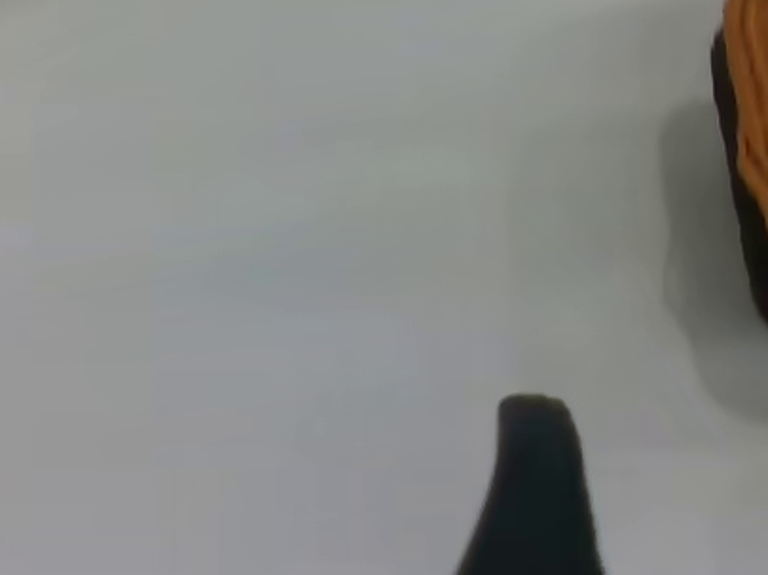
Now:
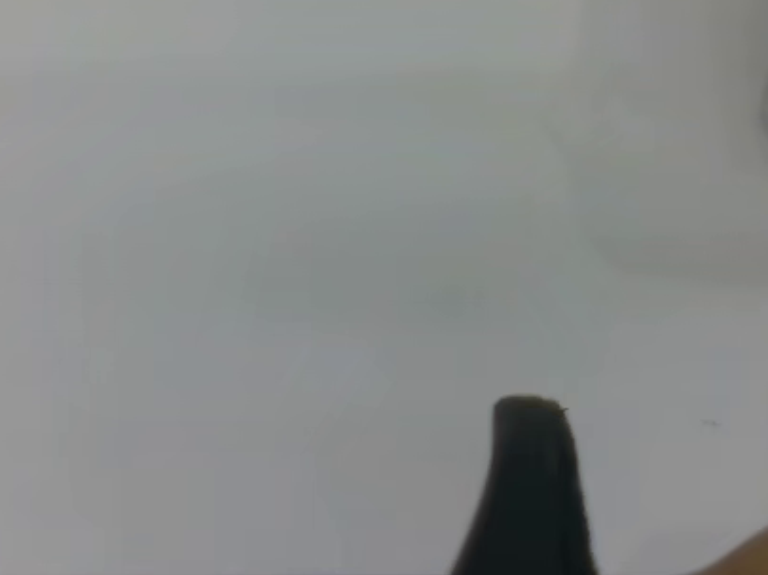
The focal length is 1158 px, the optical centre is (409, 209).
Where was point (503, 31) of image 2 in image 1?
[440, 251]
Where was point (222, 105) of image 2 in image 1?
[215, 354]
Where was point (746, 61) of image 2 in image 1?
[644, 248]
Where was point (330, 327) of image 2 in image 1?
[334, 540]
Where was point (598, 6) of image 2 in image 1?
[515, 217]
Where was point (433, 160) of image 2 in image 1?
[398, 376]
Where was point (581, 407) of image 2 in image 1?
out of view
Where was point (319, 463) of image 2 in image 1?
out of view
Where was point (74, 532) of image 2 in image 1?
out of view
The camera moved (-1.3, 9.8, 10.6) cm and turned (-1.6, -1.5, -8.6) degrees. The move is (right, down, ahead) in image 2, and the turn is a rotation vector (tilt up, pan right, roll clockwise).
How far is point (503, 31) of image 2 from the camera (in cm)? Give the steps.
Same point in image 1: (440, 251)
Lens distortion: small
Without the rotation = (440, 251) rotated by (1.6, 1.5, 8.6) degrees = (466, 225)
Shift in y = 225 - 31 = 194 px
Pixels from centre = 225 - 209 = 16 px
Depth = (focal length * move down - pixels from centre * move ahead) / shift = (1158 * 9.8 - 16 * 10.6) / 194 = (11348.4 - 169.6) / 194 = 11178.8 / 194 = 57.6 cm
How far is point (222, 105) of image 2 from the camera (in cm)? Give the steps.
Same point in image 1: (215, 354)
Lens distortion: small
Without the rotation = (215, 354) rotated by (1.6, 1.5, 8.6) degrees = (229, 293)
Shift in y = 293 - 105 = 188 px
Pixels from centre = 293 - 209 = 84 px
Depth = (focal length * move down - pixels from centre * move ahead) / shift = (1158 * 9.8 - 84 * 10.6) / 188 = (11348.4 - 890.4) / 188 = 10458 / 188 = 55.6 cm
